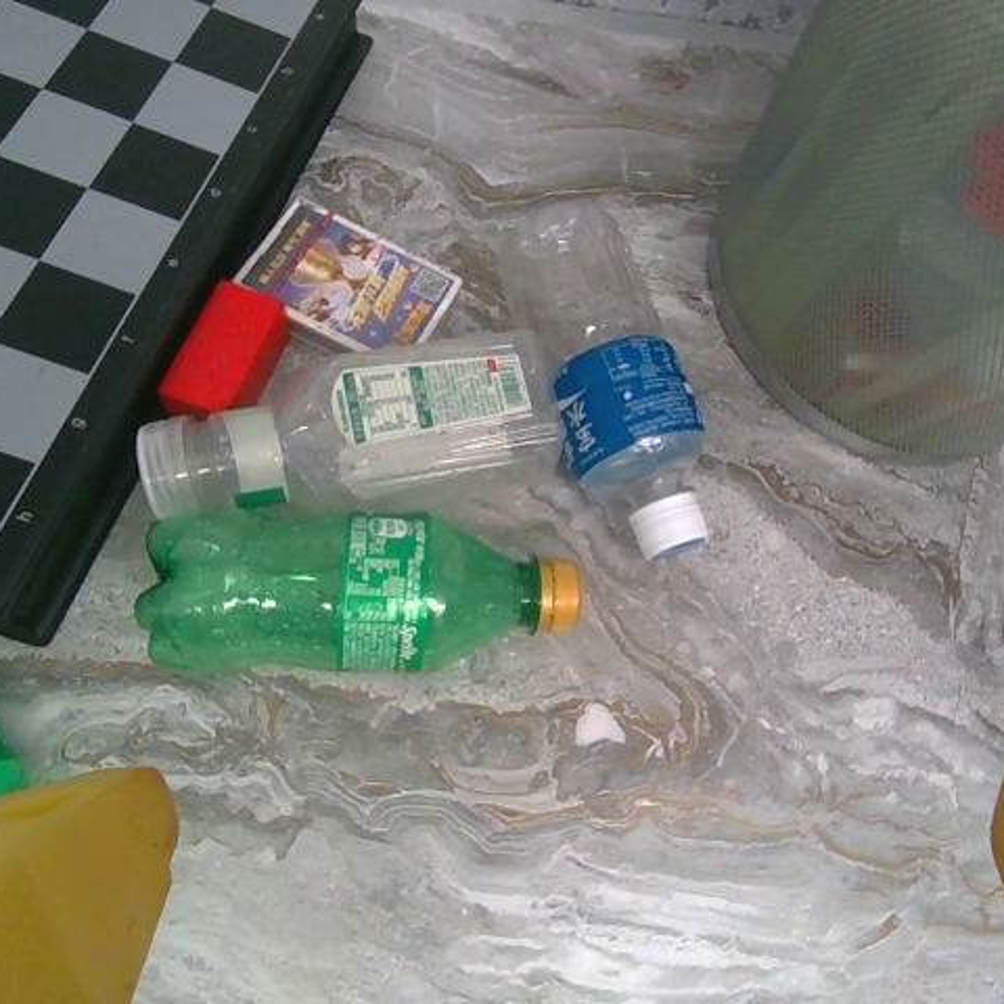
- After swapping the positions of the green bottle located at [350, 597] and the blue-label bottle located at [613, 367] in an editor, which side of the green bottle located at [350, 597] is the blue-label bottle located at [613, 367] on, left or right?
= left
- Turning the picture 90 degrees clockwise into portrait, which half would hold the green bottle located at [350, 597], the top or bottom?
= top
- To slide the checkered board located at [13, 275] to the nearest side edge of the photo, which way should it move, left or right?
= left
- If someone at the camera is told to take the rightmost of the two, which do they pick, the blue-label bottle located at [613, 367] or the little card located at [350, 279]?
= the blue-label bottle
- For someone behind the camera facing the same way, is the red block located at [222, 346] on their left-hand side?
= yes
